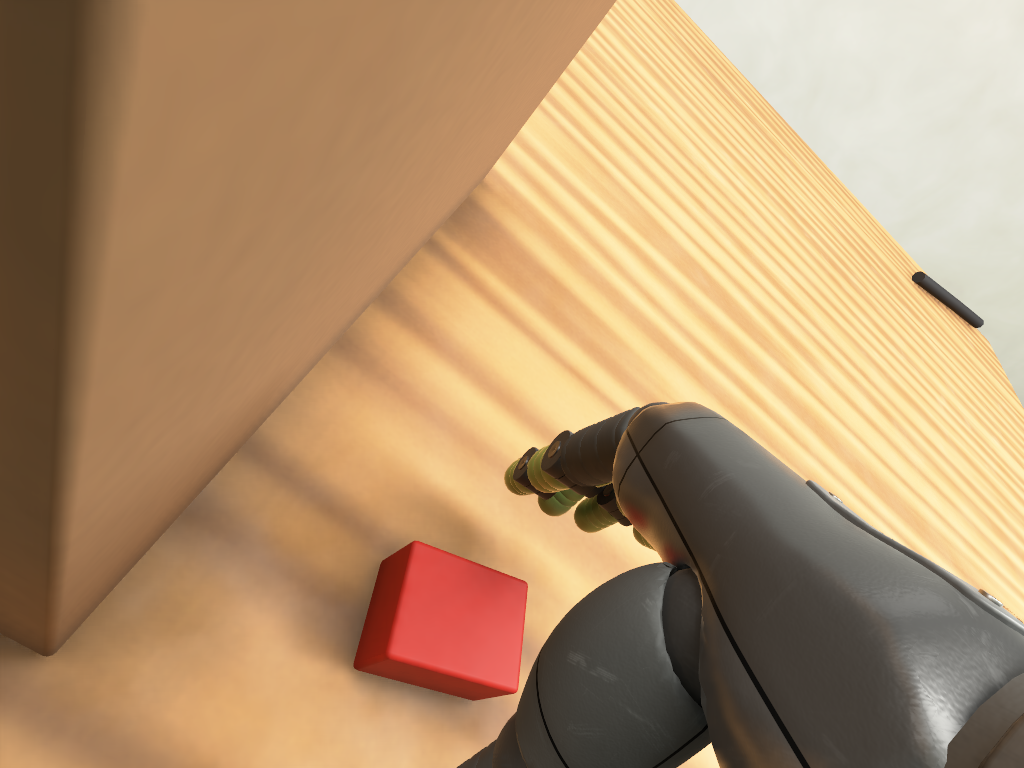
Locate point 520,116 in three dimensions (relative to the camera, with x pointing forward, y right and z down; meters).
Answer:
(0.281, 0.004, -0.135)

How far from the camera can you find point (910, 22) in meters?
2.439

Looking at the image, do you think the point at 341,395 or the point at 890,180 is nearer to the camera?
the point at 341,395

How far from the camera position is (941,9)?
238.3 cm

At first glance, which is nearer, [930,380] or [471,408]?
[471,408]

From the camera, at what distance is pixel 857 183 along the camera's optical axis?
290.1cm

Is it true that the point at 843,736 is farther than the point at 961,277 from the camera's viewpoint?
No

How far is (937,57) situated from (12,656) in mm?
3454

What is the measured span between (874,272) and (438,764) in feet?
3.715

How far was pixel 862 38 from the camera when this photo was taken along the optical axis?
2.523 metres

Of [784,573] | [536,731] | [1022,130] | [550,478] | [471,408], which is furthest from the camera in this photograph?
[1022,130]

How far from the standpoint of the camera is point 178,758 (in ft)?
0.519

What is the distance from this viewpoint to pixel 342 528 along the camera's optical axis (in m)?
0.218

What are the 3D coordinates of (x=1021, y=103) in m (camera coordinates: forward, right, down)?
(2.499, 2.285, -1.258)

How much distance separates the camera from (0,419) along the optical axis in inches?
2.17

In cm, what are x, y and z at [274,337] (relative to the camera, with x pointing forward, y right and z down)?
(10.9, -4.7, -0.9)

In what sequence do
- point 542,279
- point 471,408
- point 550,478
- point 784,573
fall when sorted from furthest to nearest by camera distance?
point 542,279
point 471,408
point 550,478
point 784,573

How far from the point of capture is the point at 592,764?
93 millimetres

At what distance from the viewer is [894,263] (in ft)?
3.898

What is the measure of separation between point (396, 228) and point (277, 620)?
0.137 meters

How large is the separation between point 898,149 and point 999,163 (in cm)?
44.3

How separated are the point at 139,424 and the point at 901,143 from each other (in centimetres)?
350.9

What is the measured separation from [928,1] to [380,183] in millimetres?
3319
